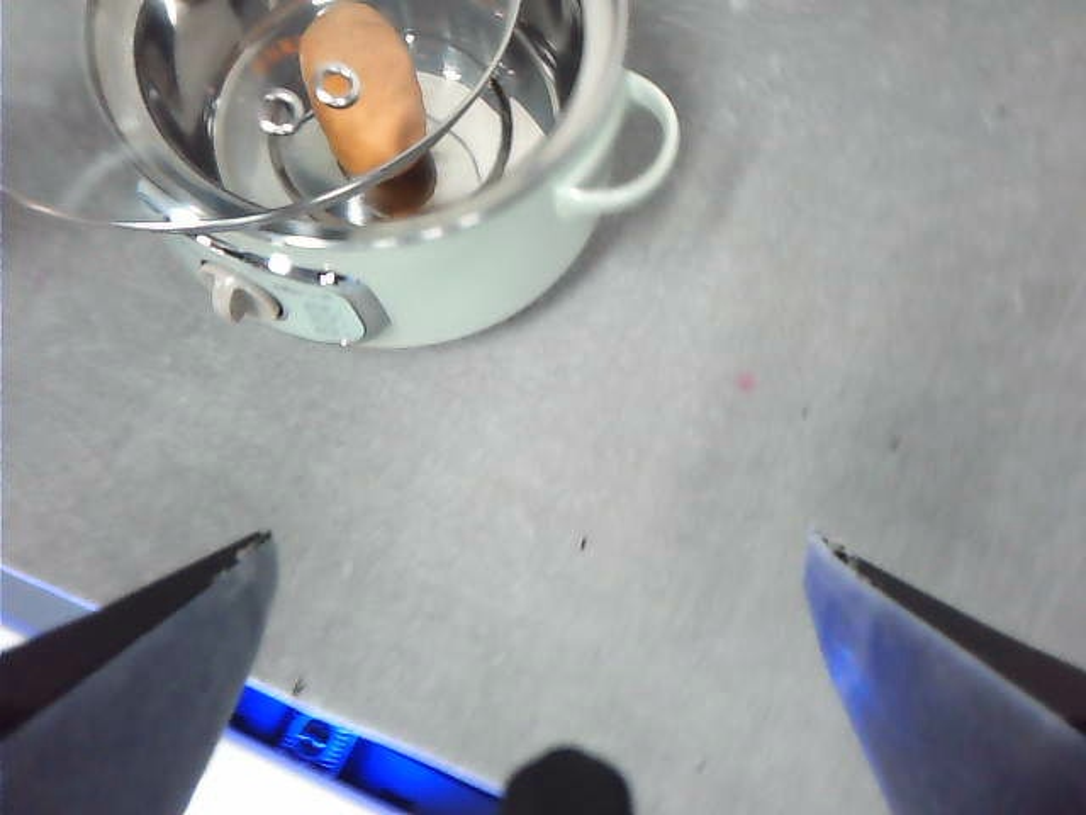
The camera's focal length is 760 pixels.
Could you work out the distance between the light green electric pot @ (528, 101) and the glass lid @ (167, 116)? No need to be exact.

19 centimeters

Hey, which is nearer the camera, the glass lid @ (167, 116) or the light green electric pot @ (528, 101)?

the glass lid

